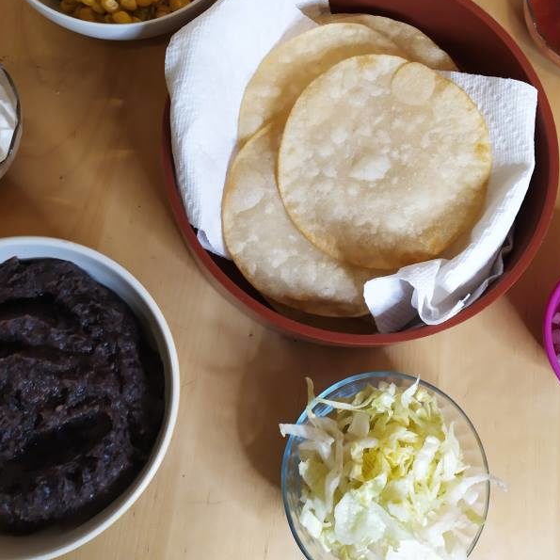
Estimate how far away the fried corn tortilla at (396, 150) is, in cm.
43.0
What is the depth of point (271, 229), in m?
0.424
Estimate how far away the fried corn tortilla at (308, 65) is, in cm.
45.5
